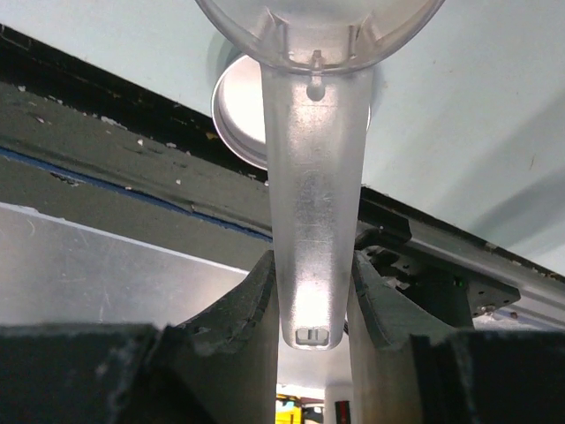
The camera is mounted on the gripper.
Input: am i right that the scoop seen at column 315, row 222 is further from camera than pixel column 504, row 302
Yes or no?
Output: no
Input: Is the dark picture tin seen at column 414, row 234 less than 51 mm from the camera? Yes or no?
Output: I can't find the dark picture tin in this picture.
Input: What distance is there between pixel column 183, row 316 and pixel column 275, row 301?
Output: 380 mm
